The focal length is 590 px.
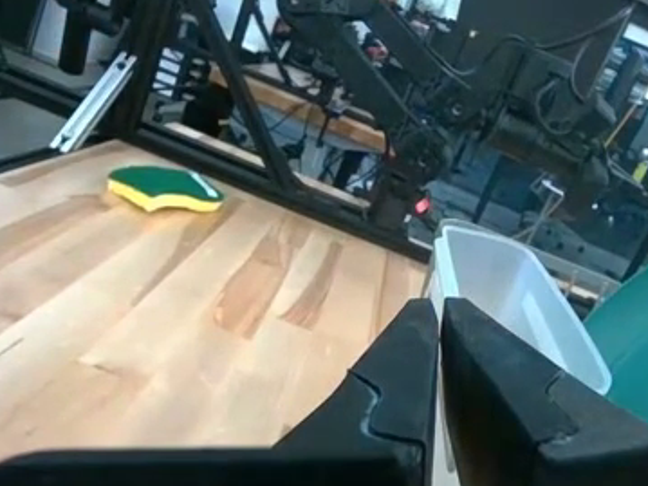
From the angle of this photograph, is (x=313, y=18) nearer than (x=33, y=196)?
No

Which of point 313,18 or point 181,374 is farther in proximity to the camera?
point 313,18

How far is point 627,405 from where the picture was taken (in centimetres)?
36.4

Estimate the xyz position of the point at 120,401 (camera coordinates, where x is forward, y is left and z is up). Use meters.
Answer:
(0.357, 0.115, -0.091)

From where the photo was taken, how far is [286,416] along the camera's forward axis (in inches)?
15.45

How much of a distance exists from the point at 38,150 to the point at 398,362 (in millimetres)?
670

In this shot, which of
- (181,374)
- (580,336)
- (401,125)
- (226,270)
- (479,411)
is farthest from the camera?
(401,125)

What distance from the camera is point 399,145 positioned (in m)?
0.74

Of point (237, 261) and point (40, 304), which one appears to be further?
point (237, 261)

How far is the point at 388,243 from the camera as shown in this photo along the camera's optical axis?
2.544 ft

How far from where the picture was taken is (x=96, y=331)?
409mm

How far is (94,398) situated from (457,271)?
229 mm

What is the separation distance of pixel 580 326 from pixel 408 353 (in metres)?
0.23

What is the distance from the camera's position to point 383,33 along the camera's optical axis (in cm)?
73.4

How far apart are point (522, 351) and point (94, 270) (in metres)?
0.45

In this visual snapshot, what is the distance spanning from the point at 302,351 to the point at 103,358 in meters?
0.15

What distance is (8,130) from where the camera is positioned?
0.77 metres

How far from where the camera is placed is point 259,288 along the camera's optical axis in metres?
0.55

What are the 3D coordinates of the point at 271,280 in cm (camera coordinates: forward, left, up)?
(56.8, 4.7, -3.5)

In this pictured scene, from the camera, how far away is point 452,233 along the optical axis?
0.38 meters

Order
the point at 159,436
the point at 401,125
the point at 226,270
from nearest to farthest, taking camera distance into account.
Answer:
the point at 159,436, the point at 226,270, the point at 401,125

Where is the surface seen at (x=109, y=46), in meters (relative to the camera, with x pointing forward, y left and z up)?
(0.771, 0.268, 0.249)

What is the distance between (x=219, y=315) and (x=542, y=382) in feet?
1.40
